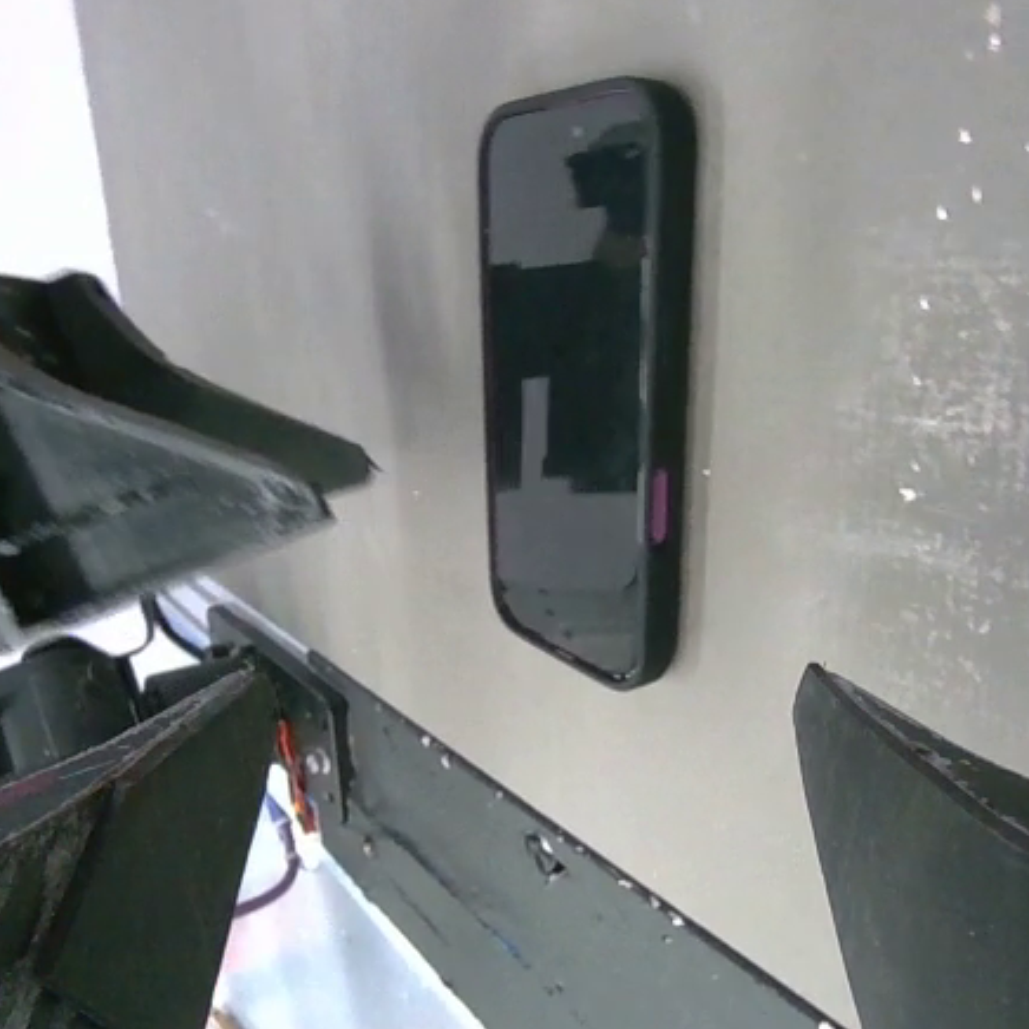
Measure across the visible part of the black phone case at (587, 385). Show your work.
True size ≈ 15.0 cm
Endpoints: (587, 86), (587, 676)
Size in pixels = 676 − 86 = 590 px
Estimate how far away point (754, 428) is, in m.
0.210
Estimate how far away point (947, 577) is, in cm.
17.8
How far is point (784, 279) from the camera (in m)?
0.195
